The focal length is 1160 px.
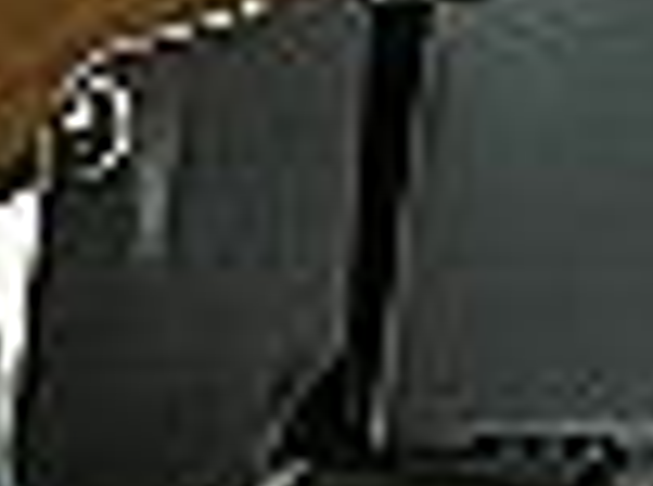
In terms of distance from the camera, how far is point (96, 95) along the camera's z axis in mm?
658

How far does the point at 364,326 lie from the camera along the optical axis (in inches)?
21.76

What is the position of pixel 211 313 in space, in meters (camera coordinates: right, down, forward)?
(-0.055, 0.035, 0.593)

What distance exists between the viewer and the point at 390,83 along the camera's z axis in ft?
1.930

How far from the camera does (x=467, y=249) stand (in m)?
0.551

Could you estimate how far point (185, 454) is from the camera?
0.581 meters

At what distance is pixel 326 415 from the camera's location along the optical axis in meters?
0.540

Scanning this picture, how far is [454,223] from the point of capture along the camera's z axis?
55.9cm

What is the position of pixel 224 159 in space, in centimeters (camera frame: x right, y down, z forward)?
(-5.0, -4.3, 61.5)

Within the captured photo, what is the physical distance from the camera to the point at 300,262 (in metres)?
0.572

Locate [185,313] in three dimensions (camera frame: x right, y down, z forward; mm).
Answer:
(-68, 36, 603)

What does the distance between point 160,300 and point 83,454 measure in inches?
3.42

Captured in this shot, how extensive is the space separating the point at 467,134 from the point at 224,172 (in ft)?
0.422

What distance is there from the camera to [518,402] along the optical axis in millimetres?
505
